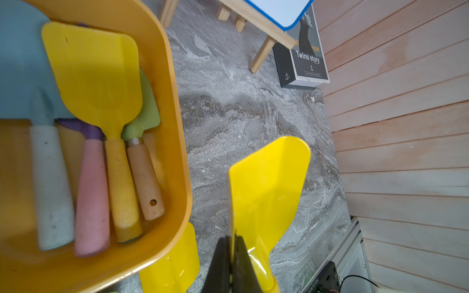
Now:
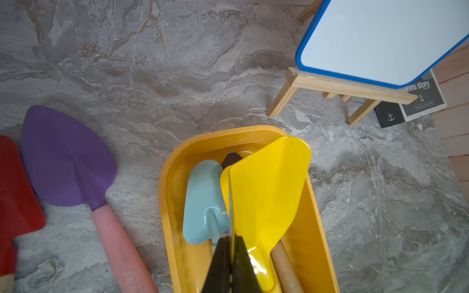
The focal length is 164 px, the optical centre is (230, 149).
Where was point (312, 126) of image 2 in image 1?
[212, 58]
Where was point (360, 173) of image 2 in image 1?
[256, 117]
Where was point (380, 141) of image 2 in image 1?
[278, 98]
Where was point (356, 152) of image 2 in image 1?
[254, 98]
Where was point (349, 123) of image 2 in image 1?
[251, 71]
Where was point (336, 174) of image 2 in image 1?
[231, 111]
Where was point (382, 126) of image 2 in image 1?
[281, 85]
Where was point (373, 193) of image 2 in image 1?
[265, 137]
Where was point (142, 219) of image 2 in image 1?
out of view
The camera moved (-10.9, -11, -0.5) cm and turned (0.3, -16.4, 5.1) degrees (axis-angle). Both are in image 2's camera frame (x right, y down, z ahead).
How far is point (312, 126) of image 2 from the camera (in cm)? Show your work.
Same point in image 1: (212, 58)
Lens distortion: small, but non-square pixels can throw off triangulation
Depth ≈ 29.5 cm
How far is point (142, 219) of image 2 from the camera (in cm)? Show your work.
Same point in image 1: out of view, so can't triangulate
Depth ≈ 19.2 cm
